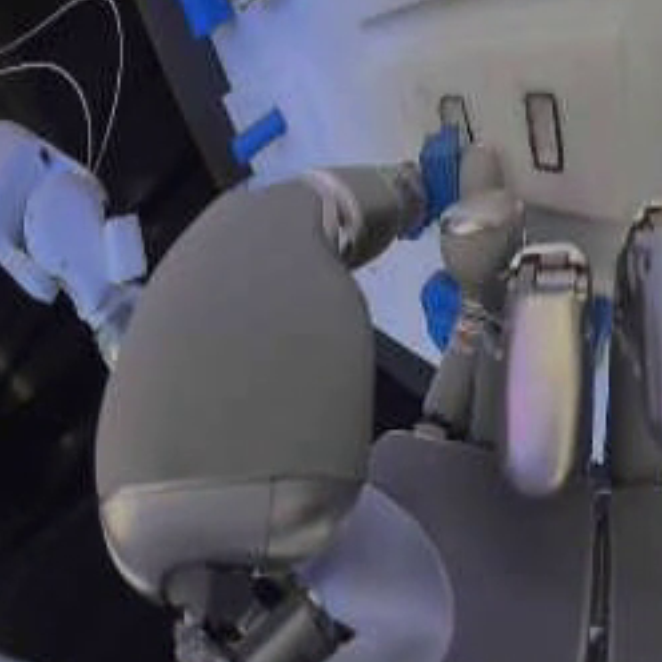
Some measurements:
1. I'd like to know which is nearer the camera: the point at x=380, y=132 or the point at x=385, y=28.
The point at x=385, y=28.
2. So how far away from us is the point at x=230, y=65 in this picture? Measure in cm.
About 27.7 cm.
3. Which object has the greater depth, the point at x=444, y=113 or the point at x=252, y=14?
The point at x=252, y=14.
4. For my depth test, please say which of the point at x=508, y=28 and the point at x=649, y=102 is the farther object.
The point at x=508, y=28.
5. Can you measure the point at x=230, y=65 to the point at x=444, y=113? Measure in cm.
About 23.7 cm.
